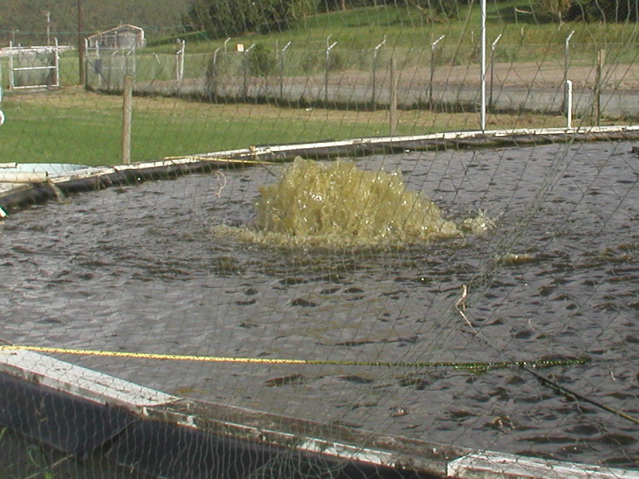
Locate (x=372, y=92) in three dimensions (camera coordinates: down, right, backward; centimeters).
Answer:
(-149, 54, -1088)

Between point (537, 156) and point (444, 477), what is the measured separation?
262 inches

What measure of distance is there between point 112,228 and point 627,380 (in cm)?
390

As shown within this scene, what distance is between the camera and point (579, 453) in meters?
3.15

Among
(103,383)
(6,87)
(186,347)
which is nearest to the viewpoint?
(103,383)

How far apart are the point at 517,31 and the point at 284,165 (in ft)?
14.5

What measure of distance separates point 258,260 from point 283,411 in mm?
2344

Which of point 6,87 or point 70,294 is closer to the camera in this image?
point 70,294

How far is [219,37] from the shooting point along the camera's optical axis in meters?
5.51

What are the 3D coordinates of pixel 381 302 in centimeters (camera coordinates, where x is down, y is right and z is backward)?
(28, 28, -496)

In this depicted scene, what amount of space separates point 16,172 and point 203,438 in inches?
214

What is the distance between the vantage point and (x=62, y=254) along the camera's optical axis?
20.3ft

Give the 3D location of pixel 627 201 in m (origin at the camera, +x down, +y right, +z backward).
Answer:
(-0.25, 2.00, -6.94)

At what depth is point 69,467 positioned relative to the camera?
3.37 m

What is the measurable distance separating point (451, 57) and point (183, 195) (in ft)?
7.18

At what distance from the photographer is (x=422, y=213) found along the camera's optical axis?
6.42 metres

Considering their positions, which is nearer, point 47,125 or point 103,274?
point 103,274

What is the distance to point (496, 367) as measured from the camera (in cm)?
396

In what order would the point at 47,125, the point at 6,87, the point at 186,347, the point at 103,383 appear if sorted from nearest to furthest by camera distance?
the point at 103,383 → the point at 186,347 → the point at 6,87 → the point at 47,125

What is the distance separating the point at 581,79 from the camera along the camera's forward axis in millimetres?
11783

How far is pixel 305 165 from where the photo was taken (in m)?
6.44

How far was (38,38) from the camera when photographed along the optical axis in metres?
7.85

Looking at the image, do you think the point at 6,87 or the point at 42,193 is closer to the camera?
the point at 42,193
